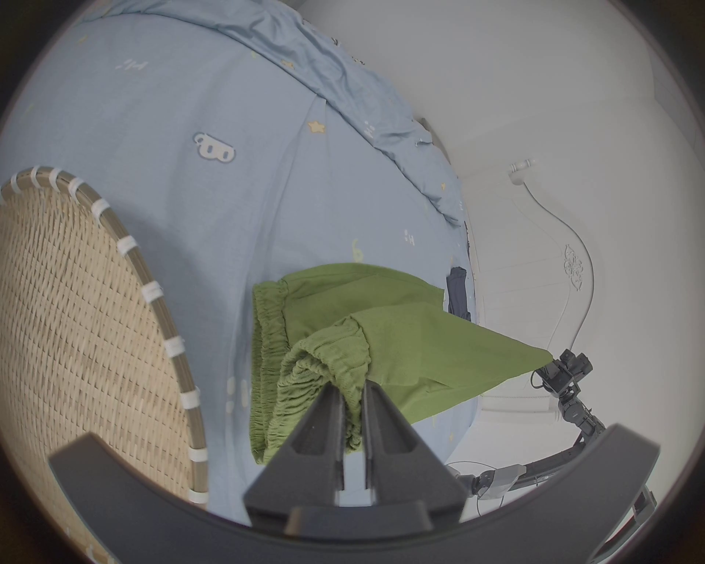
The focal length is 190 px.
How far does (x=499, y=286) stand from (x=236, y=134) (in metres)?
1.179

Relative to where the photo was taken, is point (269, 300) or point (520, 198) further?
point (520, 198)

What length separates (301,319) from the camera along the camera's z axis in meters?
0.180

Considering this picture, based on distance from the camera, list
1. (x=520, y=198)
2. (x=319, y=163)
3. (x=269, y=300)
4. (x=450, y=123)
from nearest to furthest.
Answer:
(x=269, y=300) < (x=319, y=163) < (x=520, y=198) < (x=450, y=123)

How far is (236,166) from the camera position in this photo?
17.4cm

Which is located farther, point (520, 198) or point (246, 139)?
point (520, 198)

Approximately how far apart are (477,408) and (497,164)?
1.526 m

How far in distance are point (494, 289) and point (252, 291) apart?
1.119m

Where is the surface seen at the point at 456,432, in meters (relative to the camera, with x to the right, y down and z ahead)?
(0.386, 0.555, 0.532)

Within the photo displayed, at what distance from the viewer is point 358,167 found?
0.345 metres

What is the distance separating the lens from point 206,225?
149mm

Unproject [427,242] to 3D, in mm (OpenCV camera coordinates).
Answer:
(220, -117, 530)

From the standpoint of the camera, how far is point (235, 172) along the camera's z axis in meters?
0.173

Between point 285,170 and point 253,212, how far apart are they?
84mm

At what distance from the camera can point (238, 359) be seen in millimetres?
152

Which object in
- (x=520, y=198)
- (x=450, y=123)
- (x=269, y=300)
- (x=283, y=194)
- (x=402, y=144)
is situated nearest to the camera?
(x=269, y=300)

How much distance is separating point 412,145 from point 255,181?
507 mm

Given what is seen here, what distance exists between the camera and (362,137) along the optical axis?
393 millimetres

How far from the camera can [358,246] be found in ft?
0.989

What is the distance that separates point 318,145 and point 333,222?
143 mm

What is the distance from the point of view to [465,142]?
125.6 centimetres

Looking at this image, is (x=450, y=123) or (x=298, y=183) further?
(x=450, y=123)

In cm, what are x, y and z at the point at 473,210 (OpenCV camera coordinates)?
(77.6, -45.9, 104.7)
